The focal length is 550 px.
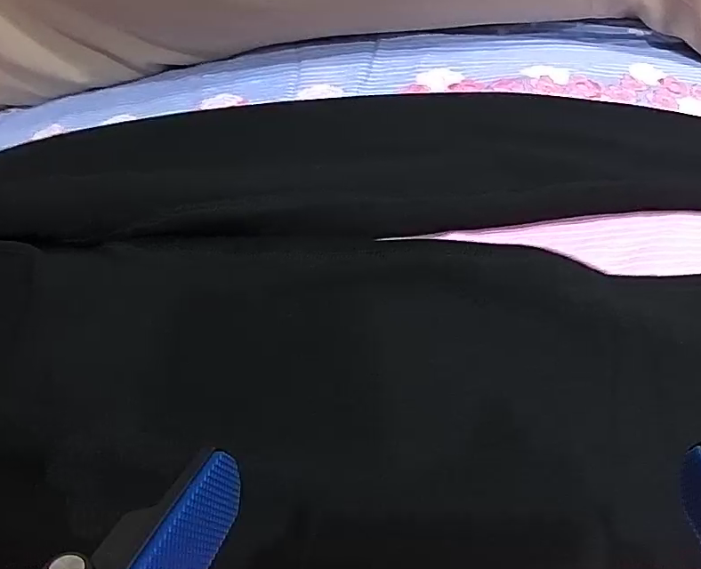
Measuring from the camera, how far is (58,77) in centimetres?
51.4

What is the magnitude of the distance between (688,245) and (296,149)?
245 mm

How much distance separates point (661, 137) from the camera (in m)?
0.33

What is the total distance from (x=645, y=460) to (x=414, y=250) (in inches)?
5.70

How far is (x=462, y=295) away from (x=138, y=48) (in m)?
0.44

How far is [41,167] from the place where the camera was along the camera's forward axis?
15.09 inches

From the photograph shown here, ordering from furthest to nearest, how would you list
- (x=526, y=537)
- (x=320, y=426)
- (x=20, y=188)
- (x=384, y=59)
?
(x=384, y=59) → (x=20, y=188) → (x=320, y=426) → (x=526, y=537)

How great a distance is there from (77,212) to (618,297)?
0.976 feet

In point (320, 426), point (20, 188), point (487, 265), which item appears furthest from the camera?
point (20, 188)

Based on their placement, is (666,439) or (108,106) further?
(108,106)

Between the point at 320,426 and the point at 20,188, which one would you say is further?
the point at 20,188

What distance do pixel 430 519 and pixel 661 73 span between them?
1.509ft

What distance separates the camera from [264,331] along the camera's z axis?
0.786 ft

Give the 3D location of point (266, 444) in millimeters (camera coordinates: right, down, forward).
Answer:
(-33, 58, 198)

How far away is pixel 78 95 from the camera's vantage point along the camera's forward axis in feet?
1.76

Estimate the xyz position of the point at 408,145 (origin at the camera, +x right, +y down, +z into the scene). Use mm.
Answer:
(35, -88, 341)

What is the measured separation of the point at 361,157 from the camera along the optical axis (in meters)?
0.33

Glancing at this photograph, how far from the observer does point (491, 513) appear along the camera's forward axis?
0.17 metres

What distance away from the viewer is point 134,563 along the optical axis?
0.250 ft

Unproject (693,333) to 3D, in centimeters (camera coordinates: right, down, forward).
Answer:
(14.9, 2.2, 20.8)

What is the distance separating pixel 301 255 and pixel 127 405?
0.367ft

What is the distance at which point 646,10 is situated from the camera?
1.431 feet
